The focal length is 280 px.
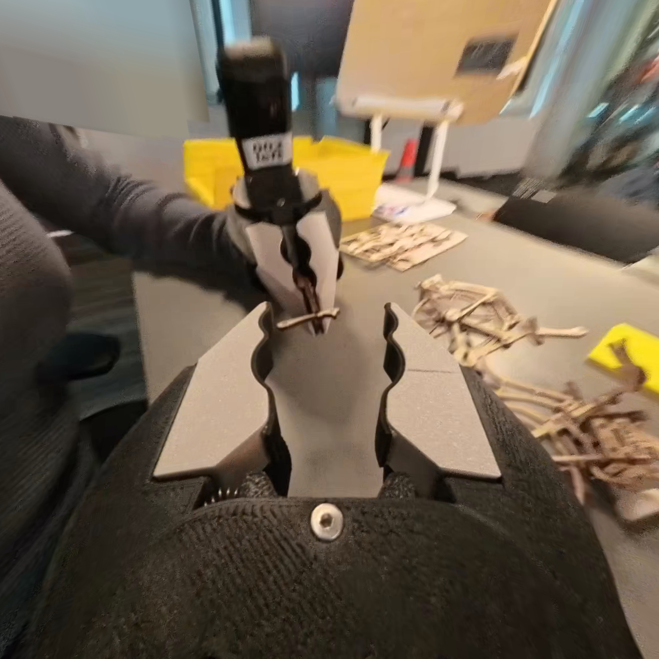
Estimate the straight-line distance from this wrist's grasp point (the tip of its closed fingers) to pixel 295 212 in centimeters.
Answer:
11.1

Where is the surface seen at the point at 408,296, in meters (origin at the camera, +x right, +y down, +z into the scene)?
(0.090, -0.037, 0.315)

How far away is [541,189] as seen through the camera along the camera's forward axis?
0.55 m

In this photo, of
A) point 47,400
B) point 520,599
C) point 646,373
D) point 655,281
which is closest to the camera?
point 520,599

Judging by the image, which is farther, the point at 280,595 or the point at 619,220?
the point at 619,220

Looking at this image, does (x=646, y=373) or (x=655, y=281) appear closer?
(x=646, y=373)

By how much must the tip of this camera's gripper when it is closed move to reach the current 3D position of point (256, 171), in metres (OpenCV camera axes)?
(-0.063, -0.123, 0.085)

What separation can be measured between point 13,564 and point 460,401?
24.8cm

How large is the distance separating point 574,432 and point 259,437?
190 mm

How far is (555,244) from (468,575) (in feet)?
2.14

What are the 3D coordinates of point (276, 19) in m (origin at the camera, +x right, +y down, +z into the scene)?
(-0.196, -1.142, 1.017)

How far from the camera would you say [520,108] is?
3700 millimetres

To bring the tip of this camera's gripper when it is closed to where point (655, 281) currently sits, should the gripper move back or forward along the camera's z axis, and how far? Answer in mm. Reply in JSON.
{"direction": "forward", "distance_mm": 213}

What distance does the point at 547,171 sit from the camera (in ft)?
13.49

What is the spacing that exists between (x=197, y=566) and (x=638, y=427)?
0.29m

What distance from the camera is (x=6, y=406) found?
0.17m

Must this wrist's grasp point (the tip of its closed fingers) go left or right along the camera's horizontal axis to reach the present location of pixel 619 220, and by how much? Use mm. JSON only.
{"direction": "right", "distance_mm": 482}

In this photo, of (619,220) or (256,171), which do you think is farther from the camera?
(619,220)

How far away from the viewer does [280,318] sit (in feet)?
0.91

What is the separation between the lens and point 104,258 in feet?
5.81

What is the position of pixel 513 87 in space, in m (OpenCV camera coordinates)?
(0.251, -0.329, 0.376)

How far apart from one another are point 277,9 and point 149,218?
1242 millimetres

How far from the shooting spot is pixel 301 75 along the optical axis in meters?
1.17

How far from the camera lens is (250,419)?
0.07 m

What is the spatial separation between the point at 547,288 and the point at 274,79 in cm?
36.4

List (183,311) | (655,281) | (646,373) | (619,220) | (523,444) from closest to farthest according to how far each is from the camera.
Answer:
(523,444) → (646,373) → (183,311) → (655,281) → (619,220)

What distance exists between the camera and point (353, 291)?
31.9 centimetres
